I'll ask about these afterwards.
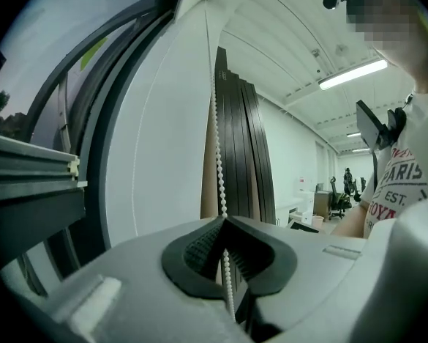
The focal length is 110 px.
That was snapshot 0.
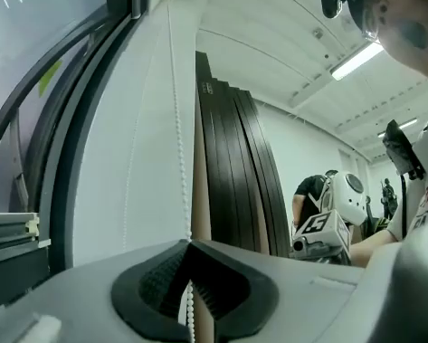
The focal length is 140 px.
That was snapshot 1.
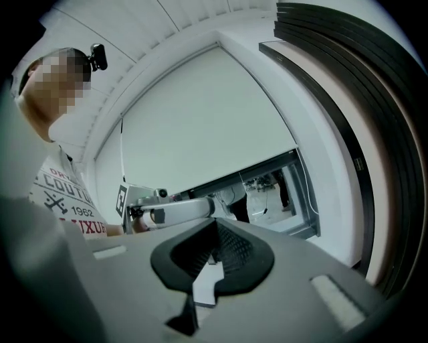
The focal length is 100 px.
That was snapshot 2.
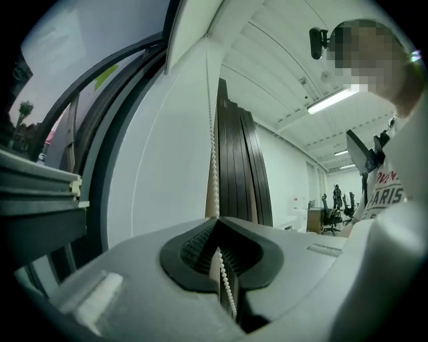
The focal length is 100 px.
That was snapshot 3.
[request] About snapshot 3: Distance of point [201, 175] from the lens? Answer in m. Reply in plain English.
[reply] Point [201, 175] lies at roughly 0.27 meters from the camera.
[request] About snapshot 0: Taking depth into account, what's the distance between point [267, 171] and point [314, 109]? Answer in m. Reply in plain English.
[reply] The straight-line distance between point [267, 171] and point [314, 109] is 3.10 meters.
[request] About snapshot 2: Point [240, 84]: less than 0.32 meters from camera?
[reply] No.
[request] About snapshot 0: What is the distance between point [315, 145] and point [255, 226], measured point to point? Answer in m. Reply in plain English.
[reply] The real-world distance between point [315, 145] and point [255, 226] is approximately 4.47 meters.
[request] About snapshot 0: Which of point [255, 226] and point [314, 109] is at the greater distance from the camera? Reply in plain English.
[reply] Looking at point [255, 226] and point [314, 109], the one further back is point [314, 109].
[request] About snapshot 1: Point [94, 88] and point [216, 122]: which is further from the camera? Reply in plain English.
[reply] Checking point [94, 88] against point [216, 122], the farther from the camera turns out to be point [216, 122].
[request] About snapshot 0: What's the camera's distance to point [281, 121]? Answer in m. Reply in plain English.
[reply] Looking through the camera, point [281, 121] is about 2.11 meters away.
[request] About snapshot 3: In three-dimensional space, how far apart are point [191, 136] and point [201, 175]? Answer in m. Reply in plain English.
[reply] In the real scene, point [191, 136] and point [201, 175] are separated by 0.12 meters, point to point.
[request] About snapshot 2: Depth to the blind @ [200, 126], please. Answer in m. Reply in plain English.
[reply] The depth of the blind @ [200, 126] is 0.70 meters.
